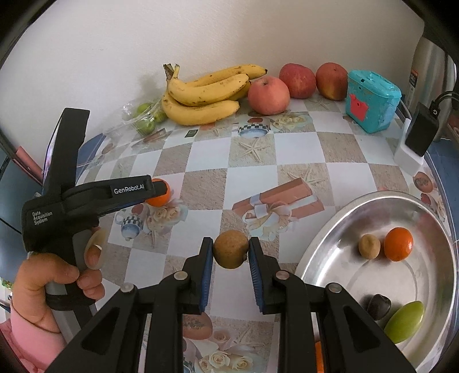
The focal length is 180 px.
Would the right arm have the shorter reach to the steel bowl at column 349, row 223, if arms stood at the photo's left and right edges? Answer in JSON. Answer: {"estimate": "yes"}
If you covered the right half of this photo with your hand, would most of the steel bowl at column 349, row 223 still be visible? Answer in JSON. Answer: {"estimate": "no"}
